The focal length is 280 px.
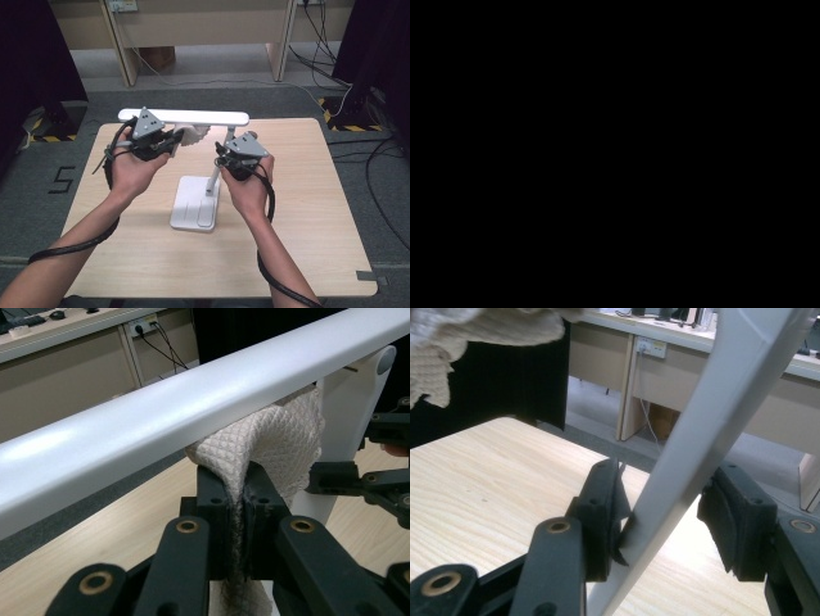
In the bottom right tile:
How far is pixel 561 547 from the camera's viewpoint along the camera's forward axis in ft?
0.213

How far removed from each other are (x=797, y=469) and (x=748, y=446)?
0.373 m

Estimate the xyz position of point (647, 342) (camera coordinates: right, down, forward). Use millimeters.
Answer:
(178, -643, 1483)

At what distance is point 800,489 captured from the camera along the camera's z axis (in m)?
1.642

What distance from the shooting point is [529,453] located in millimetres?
504

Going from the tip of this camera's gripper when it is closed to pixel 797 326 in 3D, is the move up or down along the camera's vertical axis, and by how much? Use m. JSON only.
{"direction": "up", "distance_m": 0.032}

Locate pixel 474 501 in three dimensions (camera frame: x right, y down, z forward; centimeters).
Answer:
(-18.9, 5.3, 39.3)

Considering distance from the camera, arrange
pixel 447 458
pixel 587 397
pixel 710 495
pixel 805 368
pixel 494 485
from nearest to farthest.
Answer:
1. pixel 710 495
2. pixel 494 485
3. pixel 447 458
4. pixel 805 368
5. pixel 587 397

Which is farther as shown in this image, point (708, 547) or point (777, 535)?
point (708, 547)

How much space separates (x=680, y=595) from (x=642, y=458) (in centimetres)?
144.9

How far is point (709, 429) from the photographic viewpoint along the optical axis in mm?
60

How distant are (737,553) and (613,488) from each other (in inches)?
1.60

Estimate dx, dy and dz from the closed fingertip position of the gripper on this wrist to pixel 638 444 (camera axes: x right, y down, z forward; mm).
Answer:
(146, -123, 1767)

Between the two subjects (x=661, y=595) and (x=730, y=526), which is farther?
(x=661, y=595)

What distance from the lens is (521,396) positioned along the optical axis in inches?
49.86

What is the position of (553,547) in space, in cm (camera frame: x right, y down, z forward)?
(-1.4, 1.9, 6.5)

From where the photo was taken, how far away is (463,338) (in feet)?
0.316

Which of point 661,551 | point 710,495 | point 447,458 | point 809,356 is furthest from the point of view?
point 809,356

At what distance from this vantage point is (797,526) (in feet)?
0.224

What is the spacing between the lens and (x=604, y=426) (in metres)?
2.054

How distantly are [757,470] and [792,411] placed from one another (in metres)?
0.586

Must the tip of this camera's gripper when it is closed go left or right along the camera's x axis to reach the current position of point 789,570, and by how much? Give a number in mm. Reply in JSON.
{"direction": "right", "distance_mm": 22}

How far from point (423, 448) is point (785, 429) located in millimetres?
1479

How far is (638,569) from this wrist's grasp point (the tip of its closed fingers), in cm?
3.6

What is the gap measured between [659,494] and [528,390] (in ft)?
4.302

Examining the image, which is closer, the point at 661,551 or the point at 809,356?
the point at 661,551

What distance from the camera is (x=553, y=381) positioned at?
132.3 centimetres
